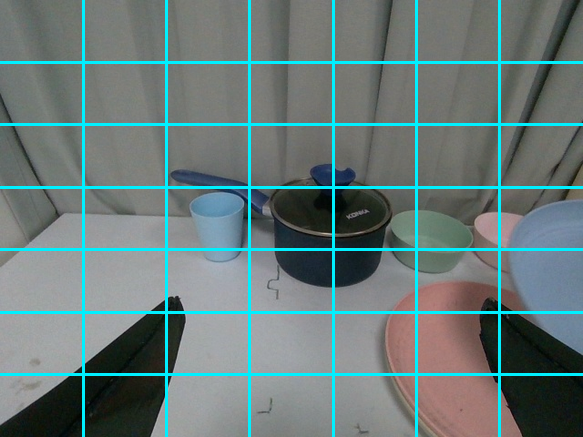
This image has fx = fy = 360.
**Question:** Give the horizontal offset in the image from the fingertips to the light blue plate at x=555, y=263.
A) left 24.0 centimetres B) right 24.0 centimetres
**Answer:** B)

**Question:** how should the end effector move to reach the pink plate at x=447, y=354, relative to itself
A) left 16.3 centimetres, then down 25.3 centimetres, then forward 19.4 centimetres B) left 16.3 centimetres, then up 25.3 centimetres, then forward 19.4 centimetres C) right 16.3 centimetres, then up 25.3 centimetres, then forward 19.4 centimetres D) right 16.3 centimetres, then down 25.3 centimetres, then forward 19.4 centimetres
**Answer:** D)

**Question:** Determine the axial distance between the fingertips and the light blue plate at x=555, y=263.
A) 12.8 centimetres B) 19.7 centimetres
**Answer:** B)

